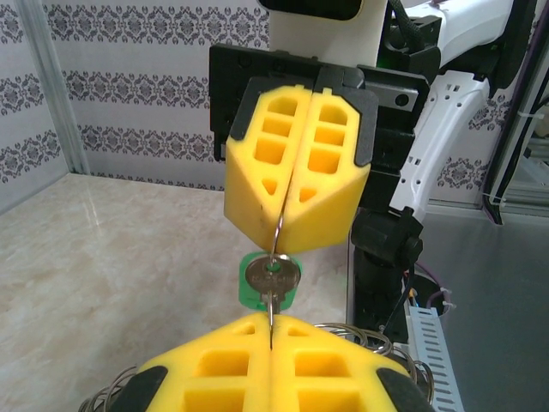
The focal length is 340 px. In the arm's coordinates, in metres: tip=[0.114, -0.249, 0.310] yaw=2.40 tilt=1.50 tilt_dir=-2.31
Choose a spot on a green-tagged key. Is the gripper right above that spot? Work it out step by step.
Green-tagged key: pixel (254, 265)
Going straight down, the gripper lands: below the picture
Offset right in the picture ≈ -0.006 m
Offset up in the picture ≈ 0.019 m
Picture right, in the arm's axes = (cos(yaw), sin(yaw)) = (cos(2.40), sin(2.40)) = (-0.737, 0.675)
Picture up, in the arm's axes = (-sin(yaw), cos(yaw)) = (-0.675, -0.737)
Move = offset right × picture right + offset up × picture up = -0.006 × (-0.737, 0.675) + 0.019 × (-0.675, -0.737) = (-0.008, -0.018) m
Target = tip + move = (0.114, -0.249) + (-0.008, -0.018) = (0.106, -0.267) m
Length of the move = √((-0.008)² + (-0.018)²) = 0.01970 m
Lined up (within 0.02 m)? 0.01970 < 0.02, so yes
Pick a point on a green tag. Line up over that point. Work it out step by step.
Green tag: pixel (244, 291)
Going straight down, the gripper lands: below the picture
Offset right in the picture ≈ -0.008 m
Offset up in the picture ≈ 0.018 m
Picture right, in the arm's axes = (cos(yaw), sin(yaw)) = (cos(2.40), sin(2.40)) = (-0.737, 0.675)
Picture up, in the arm's axes = (-sin(yaw), cos(yaw)) = (-0.675, -0.737)
Move = offset right × picture right + offset up × picture up = -0.008 × (-0.737, 0.675) + 0.018 × (-0.675, -0.737) = (-0.006, -0.019) m
Target = tip + move = (0.114, -0.249) + (-0.006, -0.019) = (0.108, -0.268) m
Length of the move = √((-0.006)² + (-0.019)²) = 0.01992 m
Lined up before the move (within 0.02 m)? 0.01992 < 0.02, so yes
